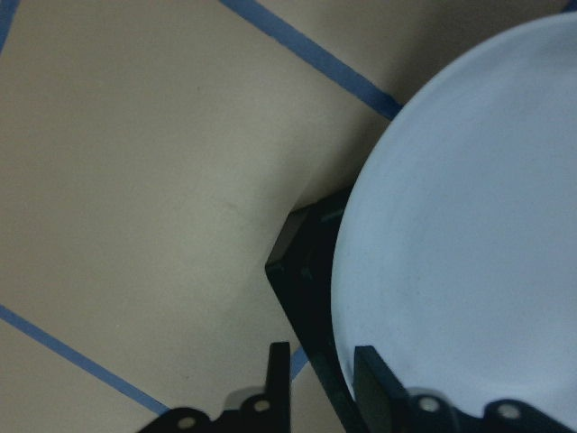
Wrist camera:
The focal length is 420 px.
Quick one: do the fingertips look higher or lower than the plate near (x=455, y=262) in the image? Lower.
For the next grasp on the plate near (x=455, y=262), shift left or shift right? Right.
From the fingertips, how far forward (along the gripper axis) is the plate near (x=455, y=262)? Approx. 3.4 centimeters.
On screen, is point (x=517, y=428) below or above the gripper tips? Below.
